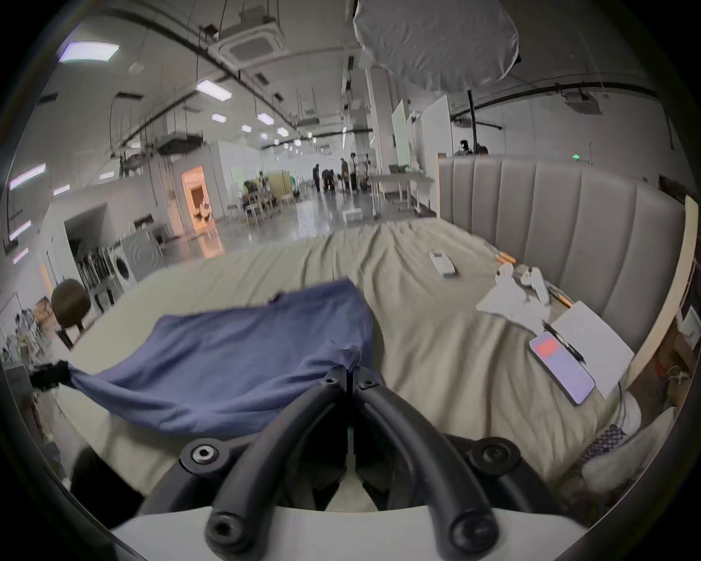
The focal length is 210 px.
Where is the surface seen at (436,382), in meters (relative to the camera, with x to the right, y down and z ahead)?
(0.132, 0.157, 0.278)

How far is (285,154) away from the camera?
6544 millimetres

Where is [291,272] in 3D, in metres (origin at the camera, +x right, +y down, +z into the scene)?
(-0.201, -0.029, 0.688)

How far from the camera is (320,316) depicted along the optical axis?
0.448 metres

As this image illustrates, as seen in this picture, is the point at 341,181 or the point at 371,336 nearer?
the point at 371,336

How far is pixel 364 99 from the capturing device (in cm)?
536.8

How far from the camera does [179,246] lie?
4.483m

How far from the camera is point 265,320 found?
455mm

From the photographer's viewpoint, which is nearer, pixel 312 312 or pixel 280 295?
pixel 312 312

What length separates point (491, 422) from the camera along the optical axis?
19.5 centimetres

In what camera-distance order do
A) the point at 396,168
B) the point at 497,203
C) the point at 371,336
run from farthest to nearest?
the point at 396,168 > the point at 497,203 > the point at 371,336

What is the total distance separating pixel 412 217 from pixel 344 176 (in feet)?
15.508

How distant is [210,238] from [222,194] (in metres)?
2.547

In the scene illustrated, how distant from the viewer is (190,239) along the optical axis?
194.38 inches

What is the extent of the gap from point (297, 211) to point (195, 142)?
479.1cm

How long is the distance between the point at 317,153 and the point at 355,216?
511.9 centimetres

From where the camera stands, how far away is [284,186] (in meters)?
6.474

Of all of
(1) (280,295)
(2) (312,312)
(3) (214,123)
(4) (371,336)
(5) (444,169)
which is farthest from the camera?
(3) (214,123)

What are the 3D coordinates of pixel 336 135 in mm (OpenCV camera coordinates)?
(-528, -5309, 6397)

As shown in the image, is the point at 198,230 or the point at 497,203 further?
the point at 198,230

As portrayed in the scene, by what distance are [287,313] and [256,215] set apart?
5905 mm

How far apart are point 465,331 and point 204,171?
8.252 metres

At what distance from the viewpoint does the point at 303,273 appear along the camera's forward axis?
67.0 centimetres
